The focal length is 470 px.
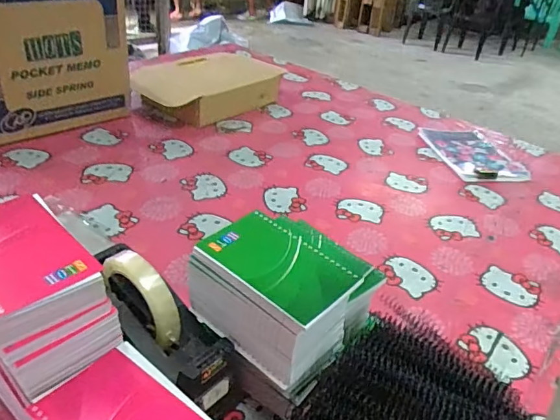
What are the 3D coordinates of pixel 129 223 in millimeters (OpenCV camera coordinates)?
(-226, 21, 716)

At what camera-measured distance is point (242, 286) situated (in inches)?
15.45

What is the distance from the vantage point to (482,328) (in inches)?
24.21

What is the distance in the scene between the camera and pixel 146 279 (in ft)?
1.471

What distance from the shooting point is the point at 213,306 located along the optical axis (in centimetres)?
44.8

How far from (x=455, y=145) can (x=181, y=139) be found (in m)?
0.600

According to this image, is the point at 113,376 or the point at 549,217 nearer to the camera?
the point at 113,376

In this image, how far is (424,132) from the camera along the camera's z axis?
109.9 cm

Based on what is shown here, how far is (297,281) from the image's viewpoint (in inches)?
15.82

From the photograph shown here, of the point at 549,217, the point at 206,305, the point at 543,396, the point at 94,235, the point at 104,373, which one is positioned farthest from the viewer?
the point at 549,217

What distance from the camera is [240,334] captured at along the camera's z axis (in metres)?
0.430

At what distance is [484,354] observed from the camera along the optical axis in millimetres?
579

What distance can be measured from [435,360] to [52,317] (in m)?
0.374

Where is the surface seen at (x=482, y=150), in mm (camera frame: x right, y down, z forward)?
(446, -132, 1044)

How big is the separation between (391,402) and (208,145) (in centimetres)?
63.7

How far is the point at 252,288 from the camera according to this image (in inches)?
15.23

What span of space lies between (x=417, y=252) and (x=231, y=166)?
376mm

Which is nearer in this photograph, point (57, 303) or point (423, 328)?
point (57, 303)

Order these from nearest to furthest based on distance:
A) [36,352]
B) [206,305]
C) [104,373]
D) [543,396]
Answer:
[36,352]
[104,373]
[206,305]
[543,396]

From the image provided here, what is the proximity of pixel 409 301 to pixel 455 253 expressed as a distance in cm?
15.4

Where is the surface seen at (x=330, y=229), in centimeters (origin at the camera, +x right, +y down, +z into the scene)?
(8.2, 3.2, 76.3)

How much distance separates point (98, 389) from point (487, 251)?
2.004 ft

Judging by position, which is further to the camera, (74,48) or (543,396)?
(74,48)
